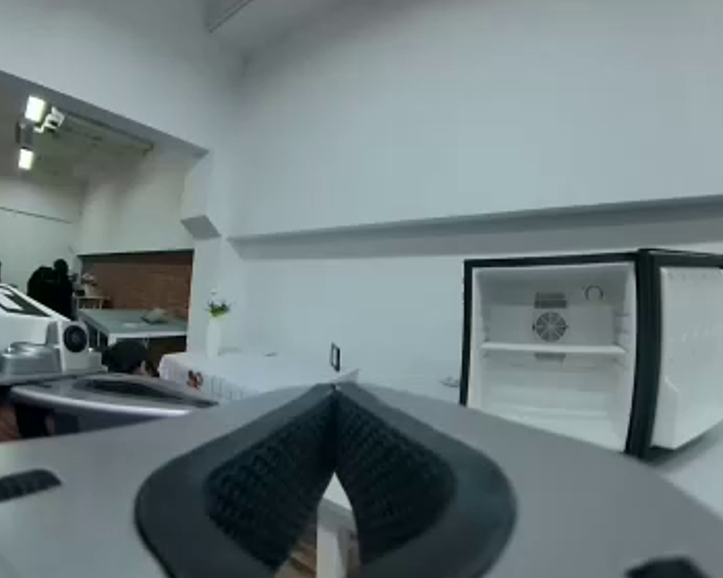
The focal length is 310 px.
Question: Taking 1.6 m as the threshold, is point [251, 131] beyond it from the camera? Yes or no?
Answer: yes

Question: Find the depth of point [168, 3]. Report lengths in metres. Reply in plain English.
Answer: Its depth is about 1.52 m.

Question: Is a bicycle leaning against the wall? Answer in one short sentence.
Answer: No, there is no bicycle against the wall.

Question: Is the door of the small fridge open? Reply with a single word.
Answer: Yes

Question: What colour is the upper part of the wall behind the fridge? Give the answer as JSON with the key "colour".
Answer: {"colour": "white"}

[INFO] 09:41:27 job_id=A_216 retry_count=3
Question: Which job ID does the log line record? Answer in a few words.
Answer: Job ID A_216

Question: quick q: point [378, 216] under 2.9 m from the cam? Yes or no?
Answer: yes

